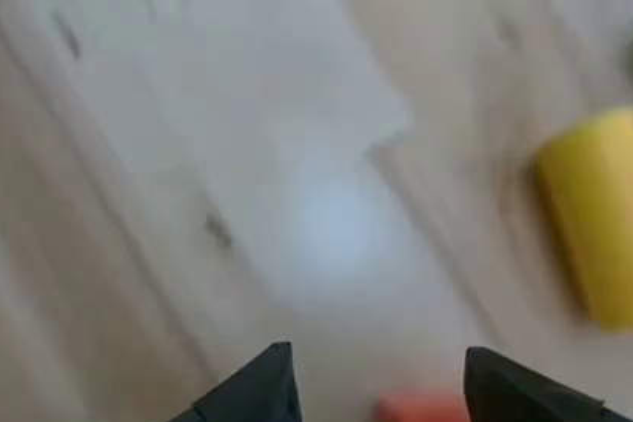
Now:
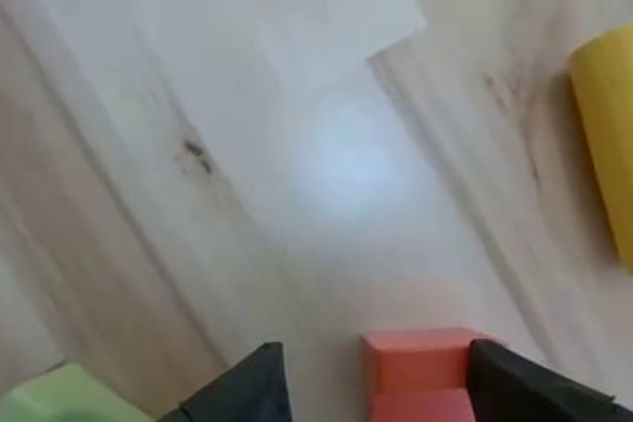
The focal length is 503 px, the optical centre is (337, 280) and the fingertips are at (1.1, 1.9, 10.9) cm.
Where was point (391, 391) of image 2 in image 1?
out of view
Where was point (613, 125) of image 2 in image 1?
[576, 206]
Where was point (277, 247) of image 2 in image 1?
[290, 311]
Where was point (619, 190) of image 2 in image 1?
[585, 259]
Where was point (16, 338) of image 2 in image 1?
[47, 403]
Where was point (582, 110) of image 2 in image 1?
[552, 194]
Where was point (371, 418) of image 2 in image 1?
out of view
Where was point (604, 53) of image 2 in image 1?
[566, 147]
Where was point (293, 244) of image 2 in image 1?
[304, 310]
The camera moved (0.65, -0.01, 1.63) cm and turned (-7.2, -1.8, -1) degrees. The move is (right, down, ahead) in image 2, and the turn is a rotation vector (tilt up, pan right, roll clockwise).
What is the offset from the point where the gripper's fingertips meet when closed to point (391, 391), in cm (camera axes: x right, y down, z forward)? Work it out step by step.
Match in image 1: out of view, so can't triangulate
Estimated depth ≈ 10.9 cm
Right of the camera = (x − centre x) × depth / focal length = (391 − 337) × 10.9 / 503 = 1.2 cm
Down from the camera = (y − centre y) × depth / focal length = (391 − 280) × 10.9 / 503 = 2.4 cm
From the fingertips = (right, down, depth) − fingertips = (1.2, 2.4, 10.9) − (1.1, 1.9, 10.9) = (0.1, 0.5, 0.0) cm
Is that point where the fingertips would close? yes
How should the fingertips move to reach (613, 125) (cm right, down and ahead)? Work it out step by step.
Match in image 1: (576, 206)
Lens distortion: small
Corrected for the turn = (576, 206) rotated by (7.2, 1.8, 1) degrees = (604, 143)
Shift in y = 143 − 125 = 18 px
Pixels from centre = 143 − 280 = -137 px
Depth = (focal length × move down − pixels from centre × move ahead) / shift = (503 × (-0.01) − (-137) × 1.63) / 18 = (-5.03 − (-223.31)) / 18 = 218.28 / 18 = 12.1 cm
Right of the camera = (x − centre x) × depth / focal length = (613 − 337) × 12.1 / 503 = 6.6 cm
Down from the camera = (y − centre y) × depth / focal length = (125 − 280) × 12.1 / 503 = -3.7 cm
From the fingertips = (right, down, depth) − fingertips = (6.6, -3.7, 12.1) − (1.1, 1.9, 10.9) = (5.5, -5.6, 1.2) cm
Is that point where the fingertips would close? no
